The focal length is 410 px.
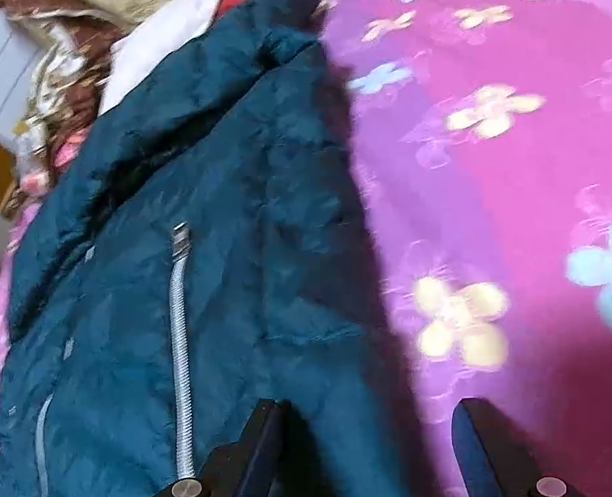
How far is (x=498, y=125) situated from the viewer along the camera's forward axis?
0.511 ft

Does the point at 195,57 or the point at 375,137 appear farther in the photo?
the point at 195,57

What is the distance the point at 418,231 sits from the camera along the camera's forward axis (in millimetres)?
151

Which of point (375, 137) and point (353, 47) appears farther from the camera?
point (353, 47)

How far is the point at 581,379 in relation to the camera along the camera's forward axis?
8.9 centimetres

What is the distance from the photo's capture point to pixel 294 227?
0.557ft

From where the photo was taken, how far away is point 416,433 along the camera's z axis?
4.32 inches

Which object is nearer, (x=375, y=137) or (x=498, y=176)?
(x=498, y=176)

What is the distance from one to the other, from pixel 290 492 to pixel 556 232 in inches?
4.68

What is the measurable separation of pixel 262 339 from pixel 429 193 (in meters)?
0.086

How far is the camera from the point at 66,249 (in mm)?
360

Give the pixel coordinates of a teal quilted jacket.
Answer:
(198,261)

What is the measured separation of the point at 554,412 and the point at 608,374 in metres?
0.019

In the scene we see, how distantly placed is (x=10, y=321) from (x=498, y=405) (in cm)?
52.1

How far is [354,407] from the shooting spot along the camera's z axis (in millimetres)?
109

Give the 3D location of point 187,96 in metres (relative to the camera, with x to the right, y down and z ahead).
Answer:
(-0.093, -0.117, 0.290)

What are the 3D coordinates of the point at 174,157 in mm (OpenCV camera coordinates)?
(-105, -73, 308)

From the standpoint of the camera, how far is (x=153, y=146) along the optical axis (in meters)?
0.301
